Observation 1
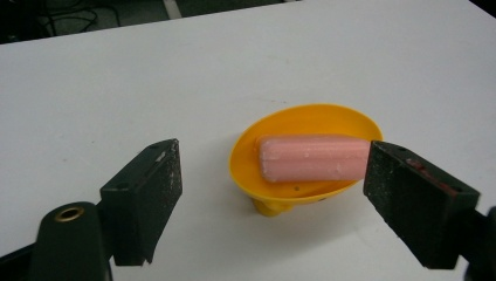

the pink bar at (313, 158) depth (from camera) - 16.3 cm
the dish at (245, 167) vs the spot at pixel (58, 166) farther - the spot at pixel (58, 166)
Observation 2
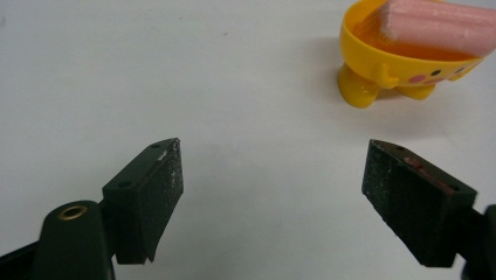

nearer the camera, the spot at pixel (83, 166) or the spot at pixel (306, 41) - the spot at pixel (83, 166)
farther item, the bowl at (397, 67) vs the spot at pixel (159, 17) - the spot at pixel (159, 17)
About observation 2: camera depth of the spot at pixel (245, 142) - 17.4 cm
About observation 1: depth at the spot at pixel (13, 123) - 23.6 cm
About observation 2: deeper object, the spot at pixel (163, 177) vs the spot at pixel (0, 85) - the spot at pixel (0, 85)
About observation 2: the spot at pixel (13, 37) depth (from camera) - 19.2 cm
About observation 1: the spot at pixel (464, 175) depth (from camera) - 25.9 cm
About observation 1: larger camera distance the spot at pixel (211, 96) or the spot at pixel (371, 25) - the spot at pixel (371, 25)
